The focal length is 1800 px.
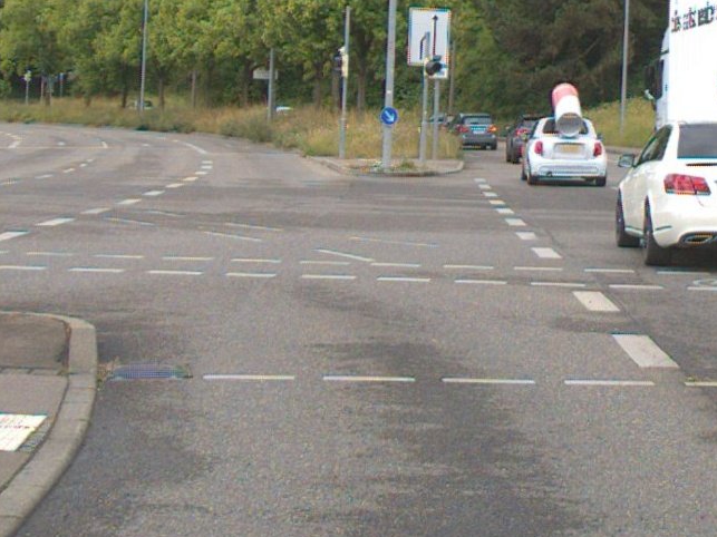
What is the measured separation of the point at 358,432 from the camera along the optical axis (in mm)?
8592

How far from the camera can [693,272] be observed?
57.1 feet

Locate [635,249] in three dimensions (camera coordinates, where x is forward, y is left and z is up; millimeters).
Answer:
(20678, -3185, 205)

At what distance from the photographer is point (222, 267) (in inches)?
678

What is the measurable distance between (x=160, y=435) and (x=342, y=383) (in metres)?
1.67

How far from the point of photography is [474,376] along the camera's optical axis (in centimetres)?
1038

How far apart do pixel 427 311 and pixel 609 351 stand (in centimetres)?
239

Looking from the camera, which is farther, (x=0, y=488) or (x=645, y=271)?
(x=645, y=271)

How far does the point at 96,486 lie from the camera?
7428 millimetres

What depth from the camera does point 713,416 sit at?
9.05 meters

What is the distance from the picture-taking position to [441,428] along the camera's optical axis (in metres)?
8.80

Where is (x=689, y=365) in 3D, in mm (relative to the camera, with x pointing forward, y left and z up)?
(10979, -2023, -568)

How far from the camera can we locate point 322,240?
70.2 ft

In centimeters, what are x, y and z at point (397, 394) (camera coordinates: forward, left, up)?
(960, -21, -63)

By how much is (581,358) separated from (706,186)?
20.4ft

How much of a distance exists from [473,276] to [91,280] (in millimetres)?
3438

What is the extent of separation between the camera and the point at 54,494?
7149 mm

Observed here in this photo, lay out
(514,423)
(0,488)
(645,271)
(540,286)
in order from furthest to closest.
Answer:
(645,271) → (540,286) → (514,423) → (0,488)

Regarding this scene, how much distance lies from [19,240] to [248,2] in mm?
57400

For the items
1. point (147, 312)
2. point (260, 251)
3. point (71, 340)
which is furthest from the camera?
point (260, 251)

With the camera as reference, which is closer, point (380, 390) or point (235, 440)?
point (235, 440)

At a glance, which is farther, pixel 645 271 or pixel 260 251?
pixel 260 251

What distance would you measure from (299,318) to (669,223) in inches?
223
